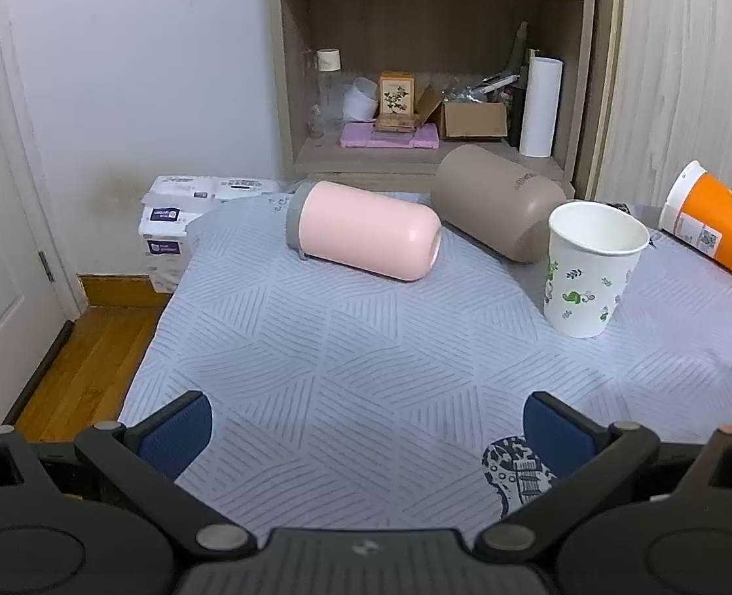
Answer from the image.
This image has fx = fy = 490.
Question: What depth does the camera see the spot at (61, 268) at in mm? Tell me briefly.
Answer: 1339 mm, roughly.

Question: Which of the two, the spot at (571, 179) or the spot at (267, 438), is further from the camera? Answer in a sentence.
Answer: The spot at (571, 179) is more distant.

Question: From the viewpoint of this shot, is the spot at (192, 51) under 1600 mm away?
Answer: Yes.

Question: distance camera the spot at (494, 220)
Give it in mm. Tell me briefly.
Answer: Roughly 387 mm.

